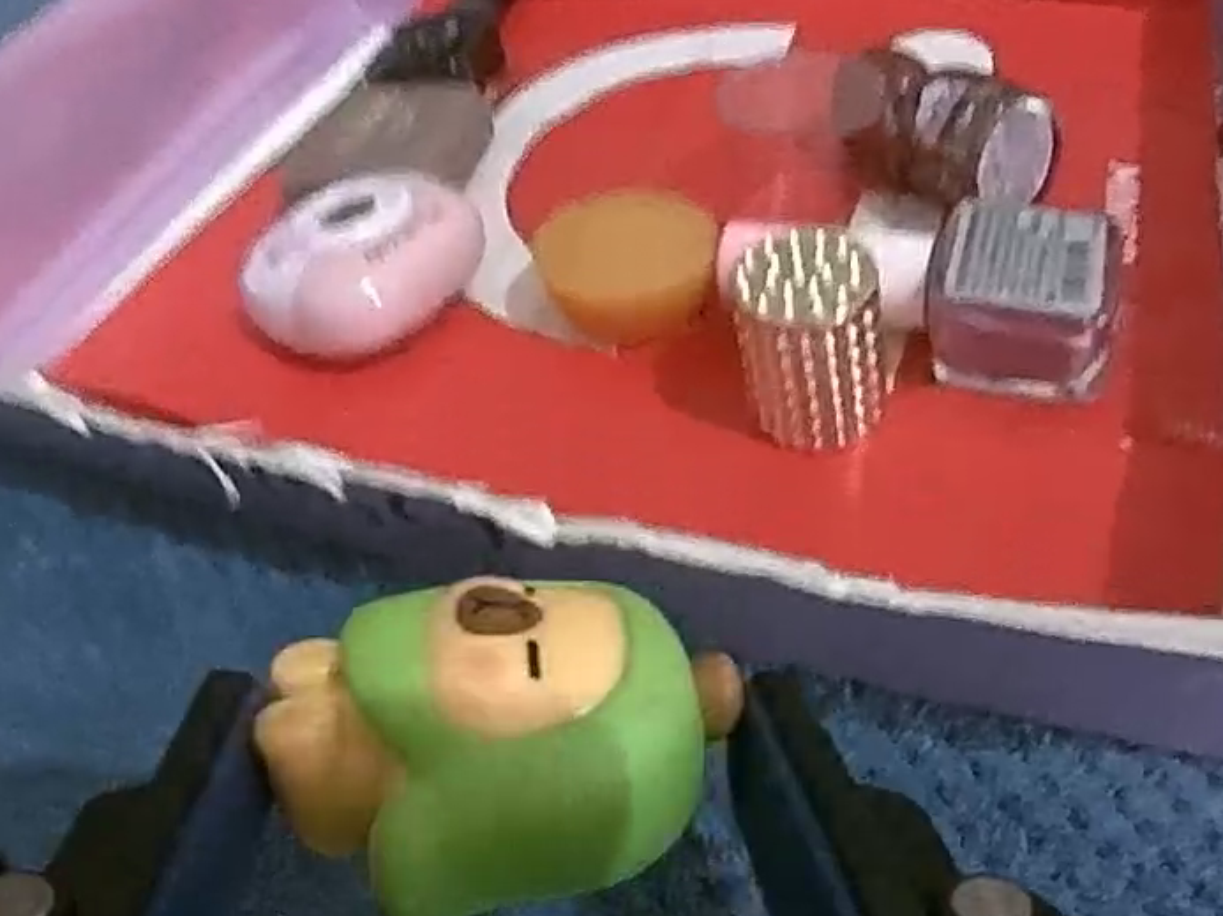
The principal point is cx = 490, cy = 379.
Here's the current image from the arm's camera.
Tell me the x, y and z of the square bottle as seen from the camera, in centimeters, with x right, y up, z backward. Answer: [9.0, 2.0, -16.9]
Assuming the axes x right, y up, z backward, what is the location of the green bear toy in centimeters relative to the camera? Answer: [0.2, -3.4, -10.2]
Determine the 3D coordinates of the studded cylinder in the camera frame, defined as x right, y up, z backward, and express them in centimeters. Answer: [5.1, 1.2, -17.1]
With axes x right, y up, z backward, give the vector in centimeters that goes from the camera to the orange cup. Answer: [2.5, 3.1, -21.3]
